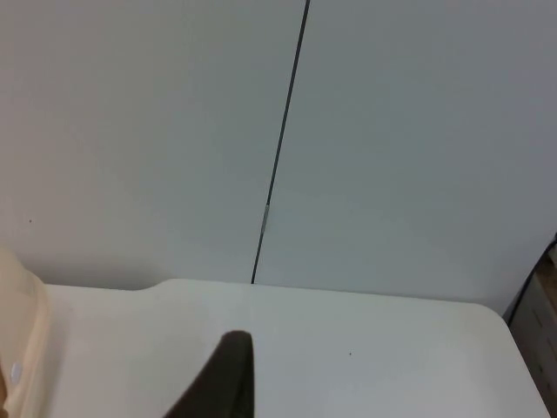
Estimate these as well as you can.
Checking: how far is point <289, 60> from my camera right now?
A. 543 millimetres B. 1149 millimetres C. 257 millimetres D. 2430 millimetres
A
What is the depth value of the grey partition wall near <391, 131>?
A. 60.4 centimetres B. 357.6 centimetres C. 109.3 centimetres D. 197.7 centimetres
A
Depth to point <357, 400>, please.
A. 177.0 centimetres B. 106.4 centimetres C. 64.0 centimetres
C
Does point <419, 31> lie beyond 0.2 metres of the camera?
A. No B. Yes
B
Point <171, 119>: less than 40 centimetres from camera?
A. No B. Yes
A
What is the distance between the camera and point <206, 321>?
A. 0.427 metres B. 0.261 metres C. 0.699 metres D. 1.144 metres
C
